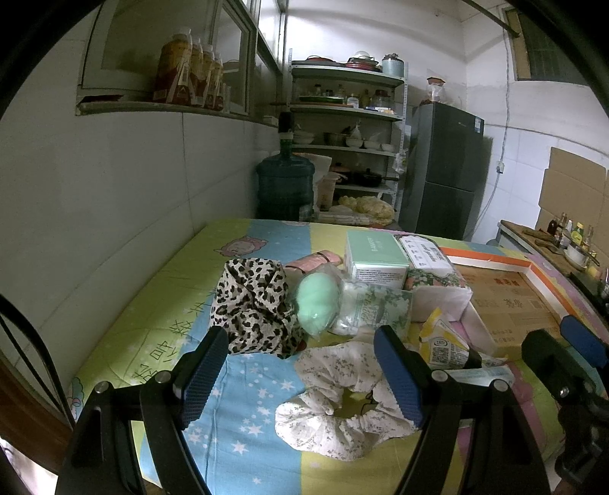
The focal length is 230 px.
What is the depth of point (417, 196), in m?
1.83
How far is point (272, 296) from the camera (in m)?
0.18
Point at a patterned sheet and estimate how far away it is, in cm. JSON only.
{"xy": [244, 419], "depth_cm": 15.4}
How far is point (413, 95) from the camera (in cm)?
165.8
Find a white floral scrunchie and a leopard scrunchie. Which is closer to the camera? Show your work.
White floral scrunchie: pixel (327, 411), depth ≈ 14.0 cm
Leopard scrunchie: pixel (253, 305), depth ≈ 19.3 cm
Depths: 14.0 < 19.3
Closer: white floral scrunchie
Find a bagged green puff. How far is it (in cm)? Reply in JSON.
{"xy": [318, 303], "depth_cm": 20.3}
